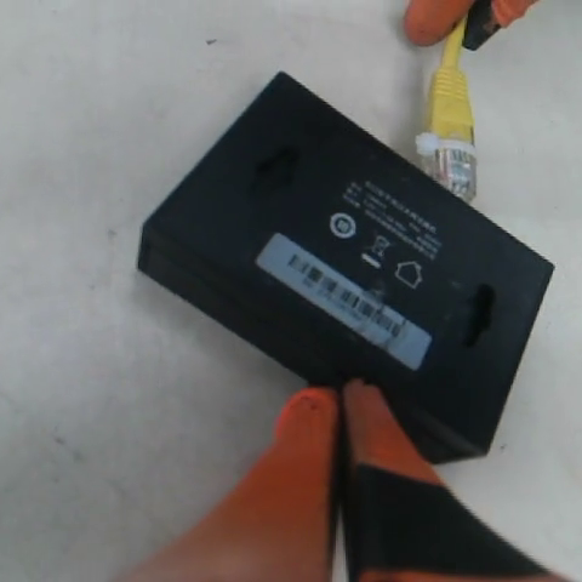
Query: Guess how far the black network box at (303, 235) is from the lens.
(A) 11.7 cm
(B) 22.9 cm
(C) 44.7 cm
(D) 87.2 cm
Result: A
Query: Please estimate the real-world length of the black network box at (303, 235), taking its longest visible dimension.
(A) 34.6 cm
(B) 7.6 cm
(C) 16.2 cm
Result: B
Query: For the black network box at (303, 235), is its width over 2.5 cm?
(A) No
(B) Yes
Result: B
